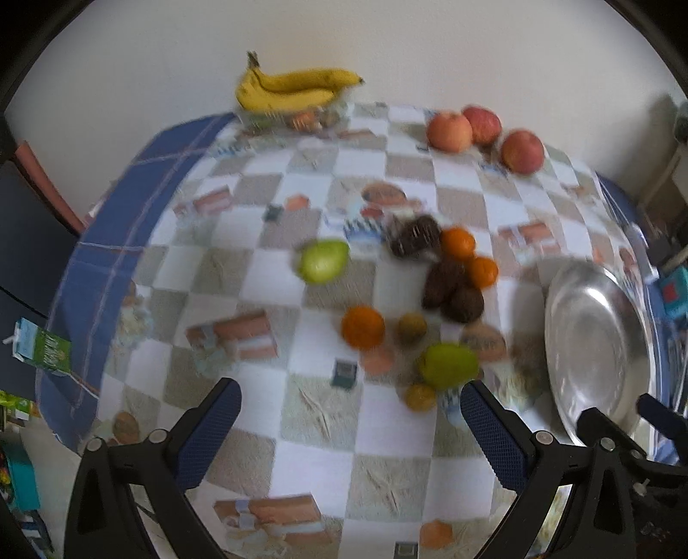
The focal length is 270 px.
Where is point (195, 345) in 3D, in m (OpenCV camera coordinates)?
(-0.153, 0.043, 0.231)

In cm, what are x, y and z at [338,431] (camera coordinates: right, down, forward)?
(-0.9, 10.6, 20.1)

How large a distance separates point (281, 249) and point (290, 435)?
0.19m

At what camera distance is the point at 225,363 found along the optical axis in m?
0.22

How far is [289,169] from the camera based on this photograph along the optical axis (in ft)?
1.06

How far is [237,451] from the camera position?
0.19 m

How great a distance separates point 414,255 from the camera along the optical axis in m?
0.27

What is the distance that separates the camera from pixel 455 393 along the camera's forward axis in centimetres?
21.0

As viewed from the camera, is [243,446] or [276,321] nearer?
[243,446]

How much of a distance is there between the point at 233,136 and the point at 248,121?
49mm

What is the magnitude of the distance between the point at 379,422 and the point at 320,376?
2.50 inches

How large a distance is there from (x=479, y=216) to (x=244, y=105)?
1.304 ft

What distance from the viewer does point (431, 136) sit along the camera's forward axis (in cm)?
32.3

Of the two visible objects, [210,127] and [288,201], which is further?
[210,127]

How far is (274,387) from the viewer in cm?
21.6

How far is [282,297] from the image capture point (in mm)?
250

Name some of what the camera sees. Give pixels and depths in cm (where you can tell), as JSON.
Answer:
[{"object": "green carton", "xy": [43, 348]}, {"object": "green fruit", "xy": [324, 262], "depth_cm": 22.7}]
